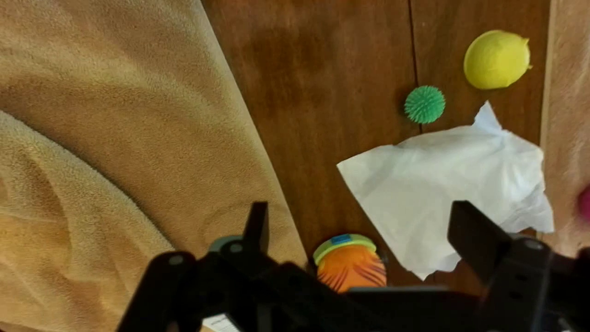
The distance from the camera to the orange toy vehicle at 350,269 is 36.3 cm.
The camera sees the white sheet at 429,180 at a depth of 37.7 cm.
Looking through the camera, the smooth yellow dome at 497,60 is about 33.7 cm away.
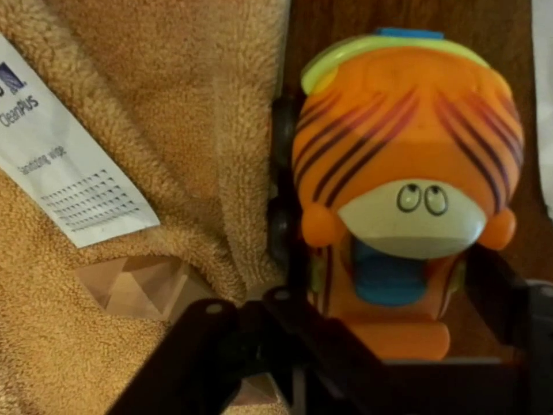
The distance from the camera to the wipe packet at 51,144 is 16.5 cm.
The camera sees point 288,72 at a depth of 17.1 cm.
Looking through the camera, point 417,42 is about 13.1 cm away.
